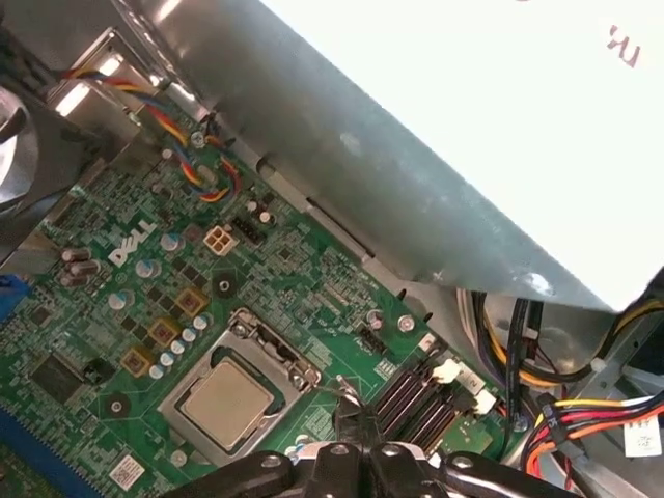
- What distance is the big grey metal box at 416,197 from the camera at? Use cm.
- The depth is 8.0 centimetres.
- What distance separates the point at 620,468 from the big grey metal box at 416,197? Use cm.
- It's about 21.3 centimetres.
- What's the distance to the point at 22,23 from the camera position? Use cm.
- Depth: 13.1 centimetres.
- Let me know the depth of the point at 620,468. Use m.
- Around 0.202 metres.
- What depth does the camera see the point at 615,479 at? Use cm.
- Maybe 15.8 centimetres.
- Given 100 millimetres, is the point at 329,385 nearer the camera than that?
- No.
